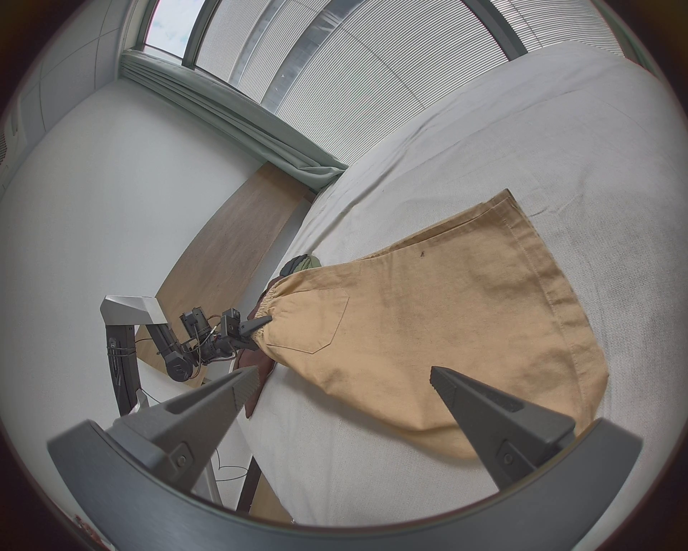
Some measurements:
<question>If I drew a straight line from the point at (247, 142) to the point at (378, 414), how long would it be? Report lengths in cm. Leave out the unit.</question>
<answer>151.3</answer>
<question>how far away is the point at (307, 137) from the camera in this shot
Report lengths in cm. Leave out the unit.</question>
<answer>106.5</answer>
<question>Find the real distance, not the image one, between the point at (218, 406) and the point at (307, 137). Report lengths in cm. Leave out the unit.</question>
<answer>142.4</answer>
